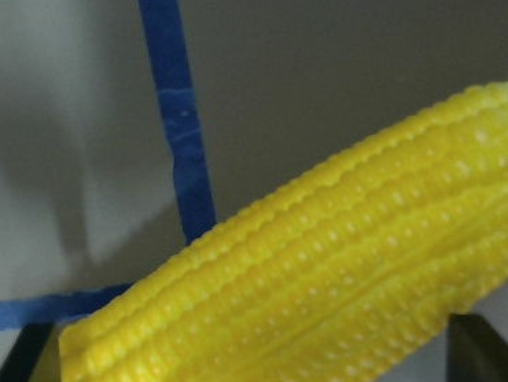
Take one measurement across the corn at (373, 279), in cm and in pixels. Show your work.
Physical span ~ 4.7 cm
Edges: (306, 174), (417, 347)
Span in pixels = sqrt((417 - 306)**2 + (347 - 174)**2) = 206 px
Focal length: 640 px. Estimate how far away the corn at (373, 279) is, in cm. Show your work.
Distance = focal length * physical span / span in pixels = 640 * 4.7 / 206 = 14.6 cm
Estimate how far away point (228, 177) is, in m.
0.191
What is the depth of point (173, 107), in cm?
18.4
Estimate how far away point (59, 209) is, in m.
0.194
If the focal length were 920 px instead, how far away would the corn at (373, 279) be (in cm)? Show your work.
Distance = focal length * physical span / span in pixels = 920 * 4.7 / 206 = 21.0 cm
